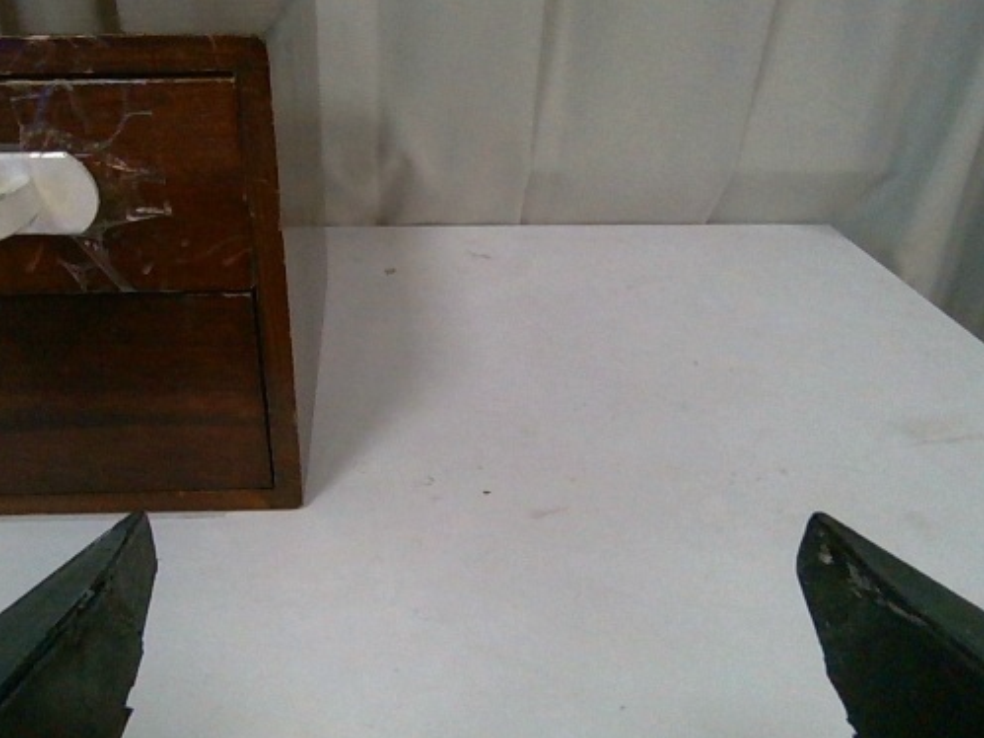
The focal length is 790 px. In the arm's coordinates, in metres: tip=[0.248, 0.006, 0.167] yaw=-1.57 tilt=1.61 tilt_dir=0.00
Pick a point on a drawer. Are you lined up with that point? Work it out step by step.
Drawer: at (192, 168)
Where the gripper would land, going straight down: below the image
Error right in the image ≈ -0.082 m
Error up in the image ≈ 0.201 m
Image right, in the arm's axes = (cos(yaw), sin(yaw)) = (cos(-1.57), sin(-1.57)) = (0.001, -1.000)
Image up, in the arm's axes = (-sin(yaw), cos(yaw)) = (1.000, 0.001)
Move = error right · image right + error up · image up = -0.082 · (0.001, -1.000) + 0.201 · (1.000, 0.001) = (0.201, 0.082) m
Target = tip + move = (0.248, 0.006) + (0.201, 0.082) = (0.449, 0.088) m
Length of the move = √(0.201² + 0.082²) = 0.217 m
Lined up (within 0.02 m)? 0.217 ≥ 0.02, so no
